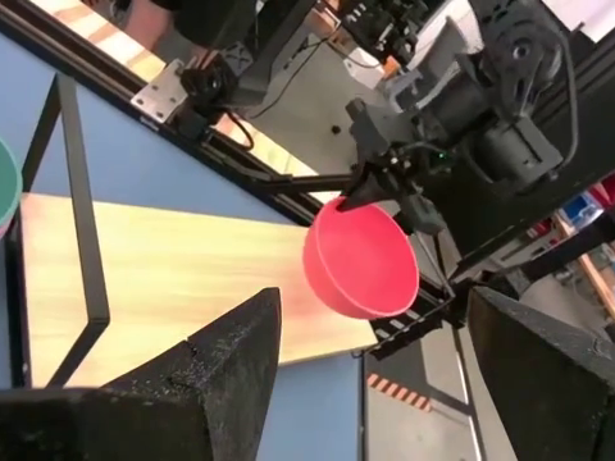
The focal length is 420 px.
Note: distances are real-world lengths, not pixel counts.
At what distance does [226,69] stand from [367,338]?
1.360 ft

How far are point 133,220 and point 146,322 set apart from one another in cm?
11.7

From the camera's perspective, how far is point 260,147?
2.509 ft

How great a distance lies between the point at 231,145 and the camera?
0.686 m

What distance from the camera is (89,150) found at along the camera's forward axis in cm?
51.8

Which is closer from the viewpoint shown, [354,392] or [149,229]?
[149,229]

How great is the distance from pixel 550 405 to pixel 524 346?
0.037ft

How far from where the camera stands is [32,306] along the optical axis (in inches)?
13.24

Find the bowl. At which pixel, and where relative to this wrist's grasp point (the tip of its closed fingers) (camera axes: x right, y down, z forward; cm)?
(363,258), offset (5.4, 1.5, 42.3)

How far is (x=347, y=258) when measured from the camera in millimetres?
525

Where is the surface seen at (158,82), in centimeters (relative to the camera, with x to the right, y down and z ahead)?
(-21.9, -21.9, 63.1)

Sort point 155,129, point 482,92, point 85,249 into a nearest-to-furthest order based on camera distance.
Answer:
point 85,249 → point 482,92 → point 155,129

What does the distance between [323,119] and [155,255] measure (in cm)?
298.5

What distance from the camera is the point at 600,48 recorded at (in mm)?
579

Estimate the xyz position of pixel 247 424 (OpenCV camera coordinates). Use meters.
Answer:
(-0.011, 0.037, 0.079)

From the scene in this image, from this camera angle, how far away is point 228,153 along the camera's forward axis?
68.3 centimetres

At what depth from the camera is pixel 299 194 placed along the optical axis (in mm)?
732

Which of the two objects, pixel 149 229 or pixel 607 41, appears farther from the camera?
pixel 607 41
